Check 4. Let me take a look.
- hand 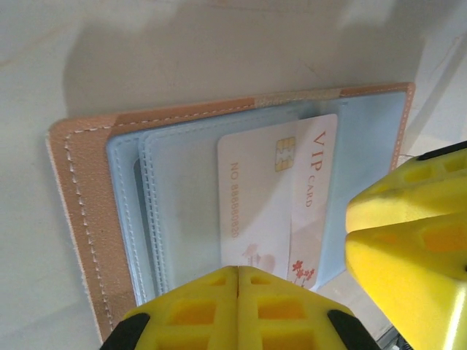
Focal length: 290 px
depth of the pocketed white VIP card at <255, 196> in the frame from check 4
10.5 centimetres

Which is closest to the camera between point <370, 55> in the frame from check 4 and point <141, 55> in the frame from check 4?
point <141, 55> in the frame from check 4

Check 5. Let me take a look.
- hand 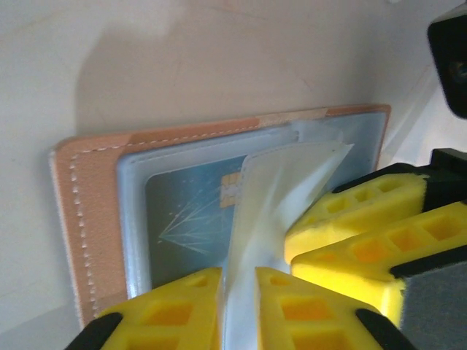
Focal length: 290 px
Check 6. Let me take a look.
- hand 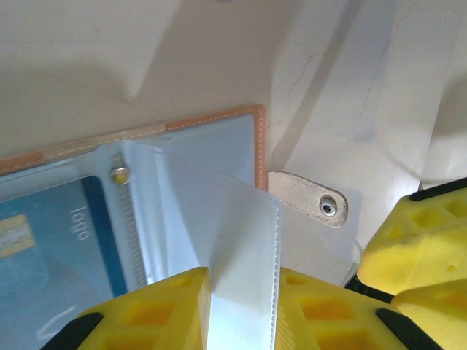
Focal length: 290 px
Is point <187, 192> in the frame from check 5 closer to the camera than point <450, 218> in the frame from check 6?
yes

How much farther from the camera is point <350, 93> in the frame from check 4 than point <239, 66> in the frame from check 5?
3.5 centimetres

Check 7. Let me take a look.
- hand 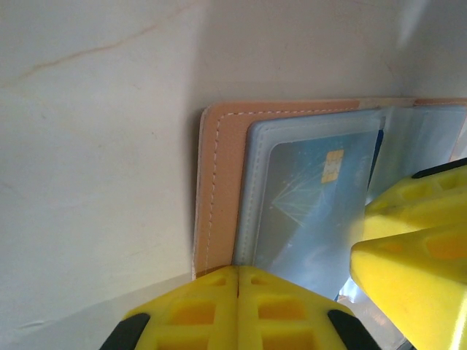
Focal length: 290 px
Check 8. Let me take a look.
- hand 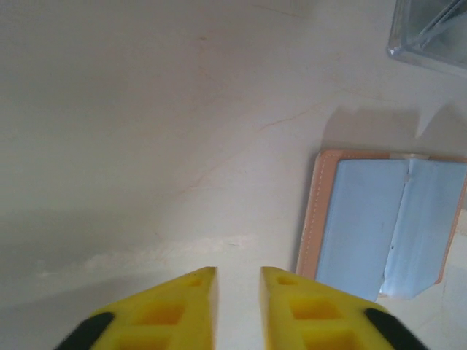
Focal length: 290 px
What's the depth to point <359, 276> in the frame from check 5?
8.5 centimetres

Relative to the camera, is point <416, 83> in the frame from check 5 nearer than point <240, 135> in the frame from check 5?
no

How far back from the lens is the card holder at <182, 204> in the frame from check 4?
8.7 centimetres

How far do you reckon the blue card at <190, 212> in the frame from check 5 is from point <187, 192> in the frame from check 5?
0.6 centimetres

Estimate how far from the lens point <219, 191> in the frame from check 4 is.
9.4 centimetres

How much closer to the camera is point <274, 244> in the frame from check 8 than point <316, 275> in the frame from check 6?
13.0 centimetres

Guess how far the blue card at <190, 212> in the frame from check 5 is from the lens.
8.3 centimetres

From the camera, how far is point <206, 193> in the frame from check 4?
9.1 centimetres

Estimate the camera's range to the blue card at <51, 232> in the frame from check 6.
8.6 centimetres

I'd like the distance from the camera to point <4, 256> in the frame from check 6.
7.8 centimetres

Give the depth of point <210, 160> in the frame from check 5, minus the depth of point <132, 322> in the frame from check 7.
2.2 centimetres

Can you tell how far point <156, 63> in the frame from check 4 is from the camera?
7.3 centimetres

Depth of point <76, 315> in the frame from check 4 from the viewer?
8.4 centimetres

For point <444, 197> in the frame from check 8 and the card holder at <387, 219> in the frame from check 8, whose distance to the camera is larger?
point <444, 197> in the frame from check 8

